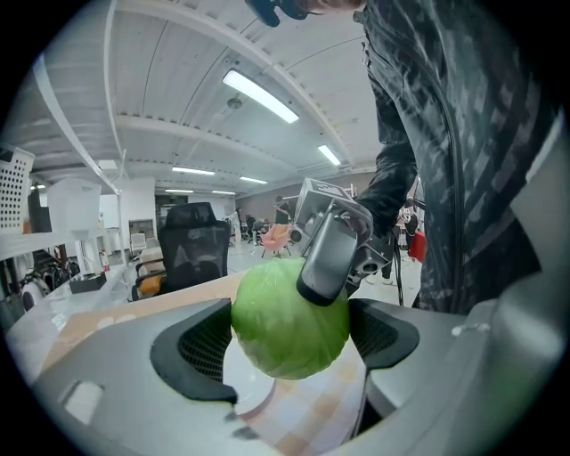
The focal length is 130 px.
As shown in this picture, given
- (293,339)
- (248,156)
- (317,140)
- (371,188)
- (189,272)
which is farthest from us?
(248,156)

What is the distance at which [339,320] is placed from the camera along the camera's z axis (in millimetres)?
88

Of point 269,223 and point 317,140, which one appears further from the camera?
point 269,223

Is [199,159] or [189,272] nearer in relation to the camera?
[189,272]

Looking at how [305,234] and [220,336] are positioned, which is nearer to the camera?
[220,336]

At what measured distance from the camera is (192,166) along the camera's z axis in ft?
11.042

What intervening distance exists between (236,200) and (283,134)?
2.882 metres

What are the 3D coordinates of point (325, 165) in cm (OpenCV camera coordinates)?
(118.5, -197.9, 387.3)

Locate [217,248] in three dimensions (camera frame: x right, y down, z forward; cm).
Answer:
(-47.5, 13.2, 85.4)

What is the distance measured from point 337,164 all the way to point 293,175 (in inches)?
63.36

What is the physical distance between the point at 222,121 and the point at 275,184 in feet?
9.496

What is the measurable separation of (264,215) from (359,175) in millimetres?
3361

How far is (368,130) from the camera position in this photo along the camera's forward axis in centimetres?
214.9

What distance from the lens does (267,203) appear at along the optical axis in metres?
4.550

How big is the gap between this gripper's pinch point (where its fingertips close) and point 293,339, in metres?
0.041

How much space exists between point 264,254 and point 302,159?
2.908 meters

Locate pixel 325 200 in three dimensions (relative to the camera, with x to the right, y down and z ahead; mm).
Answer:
(44, -32, 149)

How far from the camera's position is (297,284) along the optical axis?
95 mm

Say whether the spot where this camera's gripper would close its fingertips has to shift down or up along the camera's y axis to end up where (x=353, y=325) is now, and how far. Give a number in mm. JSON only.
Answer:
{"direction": "down", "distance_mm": 28}

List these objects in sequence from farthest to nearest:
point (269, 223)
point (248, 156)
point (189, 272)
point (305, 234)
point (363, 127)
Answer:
point (269, 223) → point (248, 156) → point (363, 127) → point (189, 272) → point (305, 234)

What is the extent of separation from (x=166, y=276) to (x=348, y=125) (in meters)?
3.379

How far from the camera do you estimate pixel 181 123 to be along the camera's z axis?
66.50 inches

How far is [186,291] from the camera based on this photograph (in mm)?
407

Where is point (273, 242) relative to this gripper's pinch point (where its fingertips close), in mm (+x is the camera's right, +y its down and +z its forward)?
(-340, 292, 3180)

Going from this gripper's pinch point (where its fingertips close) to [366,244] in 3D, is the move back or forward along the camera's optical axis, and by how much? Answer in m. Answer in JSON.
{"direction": "forward", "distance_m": 0.027}

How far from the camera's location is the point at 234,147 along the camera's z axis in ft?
8.611

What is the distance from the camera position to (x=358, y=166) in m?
3.750
